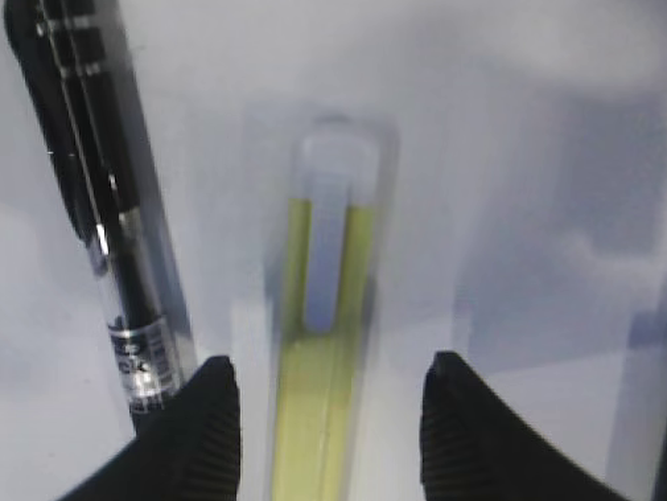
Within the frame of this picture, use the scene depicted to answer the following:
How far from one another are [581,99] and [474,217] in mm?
27

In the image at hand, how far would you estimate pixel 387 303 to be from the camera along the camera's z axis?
0.13 m

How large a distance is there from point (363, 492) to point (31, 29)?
0.383ft

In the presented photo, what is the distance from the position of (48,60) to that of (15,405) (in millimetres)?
86

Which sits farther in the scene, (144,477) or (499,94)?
(499,94)

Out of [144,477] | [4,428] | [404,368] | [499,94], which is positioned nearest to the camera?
[144,477]

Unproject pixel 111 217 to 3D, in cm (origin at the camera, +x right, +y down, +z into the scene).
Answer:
(-4.1, -0.6, 12.0)

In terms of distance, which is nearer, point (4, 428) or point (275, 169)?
point (275, 169)

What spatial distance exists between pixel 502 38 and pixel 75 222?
0.275 ft

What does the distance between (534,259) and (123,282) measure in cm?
7.9

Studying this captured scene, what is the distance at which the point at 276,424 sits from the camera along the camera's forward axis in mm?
136

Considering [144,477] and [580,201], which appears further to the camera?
[580,201]

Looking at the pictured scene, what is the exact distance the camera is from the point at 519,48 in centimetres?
10.8

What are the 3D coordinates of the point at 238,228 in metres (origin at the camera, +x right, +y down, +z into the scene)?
(-0.019, -0.004, 0.129)

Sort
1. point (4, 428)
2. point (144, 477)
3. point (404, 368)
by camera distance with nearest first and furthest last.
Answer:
point (144, 477)
point (404, 368)
point (4, 428)

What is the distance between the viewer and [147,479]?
0.08m

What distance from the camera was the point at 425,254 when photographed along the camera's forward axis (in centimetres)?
12.5

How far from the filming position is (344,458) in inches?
5.81

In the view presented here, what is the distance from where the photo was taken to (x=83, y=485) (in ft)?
0.25

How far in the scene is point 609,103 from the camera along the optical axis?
4.32 inches

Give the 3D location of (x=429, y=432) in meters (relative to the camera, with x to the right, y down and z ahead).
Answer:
(0.016, 0.031, 0.111)

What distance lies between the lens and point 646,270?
120mm
